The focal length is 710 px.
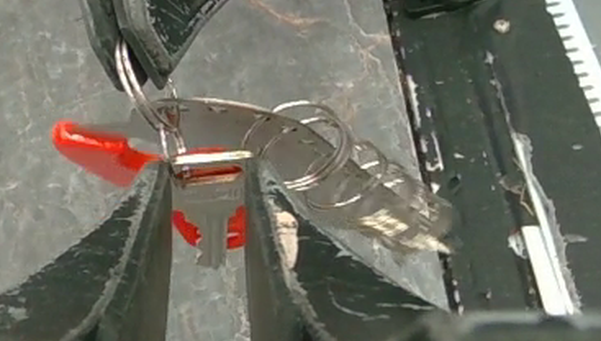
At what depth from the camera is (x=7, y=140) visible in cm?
60.4

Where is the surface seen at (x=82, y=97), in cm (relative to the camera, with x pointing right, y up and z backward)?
(-19.4, 6.4, -60.7)

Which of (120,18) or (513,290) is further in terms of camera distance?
(513,290)

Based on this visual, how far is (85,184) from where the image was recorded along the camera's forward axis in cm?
56.1

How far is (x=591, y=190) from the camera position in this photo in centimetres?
46.7

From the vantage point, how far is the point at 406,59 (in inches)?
21.49

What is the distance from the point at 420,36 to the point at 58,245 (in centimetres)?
32.2

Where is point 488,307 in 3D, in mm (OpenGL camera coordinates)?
(110, -80, -451)

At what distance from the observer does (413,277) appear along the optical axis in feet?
1.537

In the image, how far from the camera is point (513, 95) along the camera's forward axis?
509 mm

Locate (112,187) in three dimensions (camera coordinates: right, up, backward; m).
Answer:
(-0.150, -0.013, -0.552)

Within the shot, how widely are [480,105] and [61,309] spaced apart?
466 mm

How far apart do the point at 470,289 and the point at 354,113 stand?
151 millimetres

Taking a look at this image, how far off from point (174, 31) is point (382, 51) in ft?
1.392

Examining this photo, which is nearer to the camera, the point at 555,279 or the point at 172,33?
the point at 172,33

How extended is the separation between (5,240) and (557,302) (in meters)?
0.401

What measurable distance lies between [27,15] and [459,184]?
1.489ft

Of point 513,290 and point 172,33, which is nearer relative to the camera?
point 172,33

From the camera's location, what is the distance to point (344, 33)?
0.572m

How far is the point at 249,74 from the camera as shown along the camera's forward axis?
0.576m

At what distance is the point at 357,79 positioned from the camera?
548mm
